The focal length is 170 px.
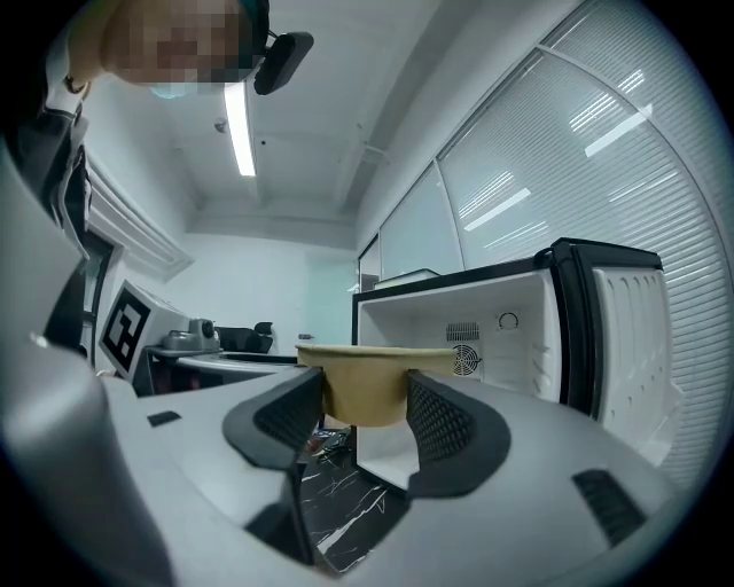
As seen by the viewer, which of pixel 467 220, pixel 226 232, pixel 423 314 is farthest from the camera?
pixel 226 232

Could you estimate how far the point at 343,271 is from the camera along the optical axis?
9.090 ft

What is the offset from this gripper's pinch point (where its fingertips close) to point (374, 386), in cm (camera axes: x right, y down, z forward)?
(1.1, 0.3, -1.5)

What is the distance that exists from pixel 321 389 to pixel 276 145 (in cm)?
287.0

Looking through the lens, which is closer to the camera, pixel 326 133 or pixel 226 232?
pixel 326 133

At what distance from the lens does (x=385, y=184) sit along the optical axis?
1.95 metres

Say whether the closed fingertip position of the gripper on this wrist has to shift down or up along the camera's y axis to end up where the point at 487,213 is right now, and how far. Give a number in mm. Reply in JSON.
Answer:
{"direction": "up", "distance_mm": 439}

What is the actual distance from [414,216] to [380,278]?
787 mm

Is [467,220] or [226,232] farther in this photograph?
[226,232]

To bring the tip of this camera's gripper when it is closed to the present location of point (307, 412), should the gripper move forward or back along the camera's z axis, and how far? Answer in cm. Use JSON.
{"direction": "back", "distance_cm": 2.8}

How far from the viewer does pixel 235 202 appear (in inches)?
96.31

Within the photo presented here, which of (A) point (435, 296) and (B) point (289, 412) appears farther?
(A) point (435, 296)

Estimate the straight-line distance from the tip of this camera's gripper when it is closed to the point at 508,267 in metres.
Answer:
0.26

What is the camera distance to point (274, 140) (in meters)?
1.70

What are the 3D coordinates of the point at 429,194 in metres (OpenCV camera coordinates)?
(0.473, -0.726, 1.191)

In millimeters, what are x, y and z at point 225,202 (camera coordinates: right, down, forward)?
(-2542, -1547, 2382)

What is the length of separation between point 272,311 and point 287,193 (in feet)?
6.71

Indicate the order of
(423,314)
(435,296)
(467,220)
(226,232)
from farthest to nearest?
(226,232)
(467,220)
(423,314)
(435,296)

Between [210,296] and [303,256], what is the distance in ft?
5.02

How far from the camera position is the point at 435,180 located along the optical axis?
1.13 m

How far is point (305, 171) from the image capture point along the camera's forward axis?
2282 mm

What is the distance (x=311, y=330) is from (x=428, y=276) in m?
2.28

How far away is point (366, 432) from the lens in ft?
1.17

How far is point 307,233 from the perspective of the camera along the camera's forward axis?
9.017 feet

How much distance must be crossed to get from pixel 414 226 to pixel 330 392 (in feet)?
4.81

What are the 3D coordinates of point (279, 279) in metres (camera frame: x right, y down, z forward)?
(-1.309, -0.144, 2.394)

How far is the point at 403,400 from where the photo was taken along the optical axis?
0.312ft
